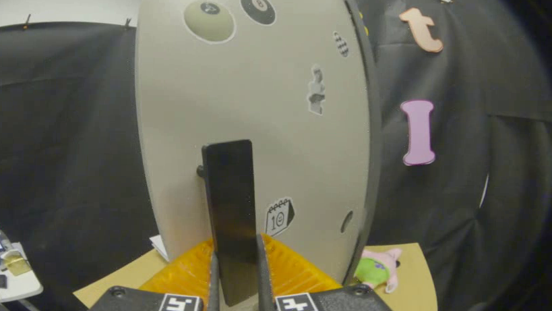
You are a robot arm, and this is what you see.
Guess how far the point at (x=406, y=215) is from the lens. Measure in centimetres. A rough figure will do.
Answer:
86
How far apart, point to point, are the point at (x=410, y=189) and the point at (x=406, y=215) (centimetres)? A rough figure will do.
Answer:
15
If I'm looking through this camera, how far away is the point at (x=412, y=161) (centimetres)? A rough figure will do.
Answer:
80
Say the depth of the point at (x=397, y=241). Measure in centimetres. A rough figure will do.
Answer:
90
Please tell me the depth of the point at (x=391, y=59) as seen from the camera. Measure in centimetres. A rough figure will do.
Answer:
74
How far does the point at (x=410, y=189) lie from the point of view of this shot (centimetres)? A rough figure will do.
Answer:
84
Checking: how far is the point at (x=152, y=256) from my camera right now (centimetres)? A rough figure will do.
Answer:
74
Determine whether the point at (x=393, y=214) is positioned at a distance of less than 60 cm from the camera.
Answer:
no
